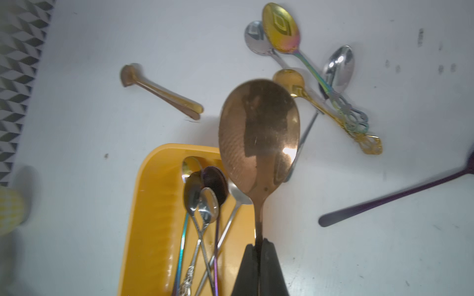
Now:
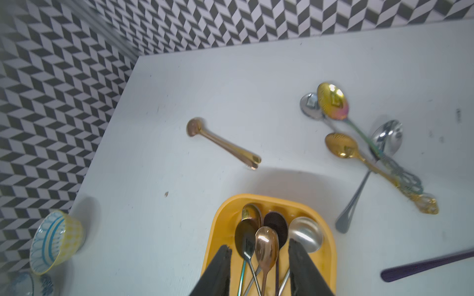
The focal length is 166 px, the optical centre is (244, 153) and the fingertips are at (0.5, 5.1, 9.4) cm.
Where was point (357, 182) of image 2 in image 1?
[304, 126]
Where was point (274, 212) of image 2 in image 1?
[213, 166]
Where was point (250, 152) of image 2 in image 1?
[192, 101]
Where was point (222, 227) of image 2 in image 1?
[155, 183]
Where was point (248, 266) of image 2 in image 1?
[193, 224]
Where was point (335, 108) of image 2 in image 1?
[282, 36]
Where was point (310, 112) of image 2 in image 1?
[256, 46]
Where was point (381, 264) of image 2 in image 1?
[320, 210]
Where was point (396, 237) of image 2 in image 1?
[337, 182]
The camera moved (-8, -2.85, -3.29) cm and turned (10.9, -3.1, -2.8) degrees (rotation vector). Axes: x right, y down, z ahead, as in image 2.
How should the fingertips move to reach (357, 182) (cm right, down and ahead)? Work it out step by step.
Same point in image 1: (304, 126)
Lens distortion: small
Without the rotation = (304, 126) rotated by (-10.9, 3.1, 2.8) degrees = (314, 161)
Disparity in x = 314 − 357 = -43 px
Pixels from centre = 314 − 244 = 70 px
Depth = (focal length × move right − pixels from centre × move ahead) / disparity = (166 × (-8) − 70 × (-3.29)) / (-43) = (-1328 − (-230.3)) / (-43) = -1097.7 / (-43) = 25.5 cm
Right of the camera ≈ 17.3 cm
Down from the camera ≈ 4.3 cm
Offset = (right, down, depth) − fingertips = (17.3, 4.3, 25.5) − (0.5, 5.1, 9.4) = (16.8, -0.8, 16.1) cm
Would the fingertips close on that exact spot? no
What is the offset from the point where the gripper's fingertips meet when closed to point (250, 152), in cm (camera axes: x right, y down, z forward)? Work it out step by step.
Same point in image 1: (192, 101)
Lens distortion: small
Without the rotation = (192, 101) rotated by (-10.9, 3.1, 2.8) degrees = (205, 133)
Disparity in x = 205 − 250 = -45 px
Pixels from centre = 205 − 244 = -39 px
Depth = (focal length × move right − pixels from centre × move ahead) / disparity = (166 × (-8) − (-39) × (-3.29)) / (-45) = (-1328 − 128.31) / (-45) = -1456.31 / (-45) = 32.4 cm
Right of the camera = (x − centre x) × depth / focal length = (250 − 244) × 32.4 / 166 = 1.2 cm
Down from the camera = (y − centre y) × depth / focal length = (152 − 153) × 32.4 / 166 = -0.2 cm
Offset = (right, down, depth) − fingertips = (1.2, -0.2, 32.4) − (0.5, 5.1, 9.4) = (0.7, -5.3, 23.0) cm
Would the fingertips close on that exact spot? no
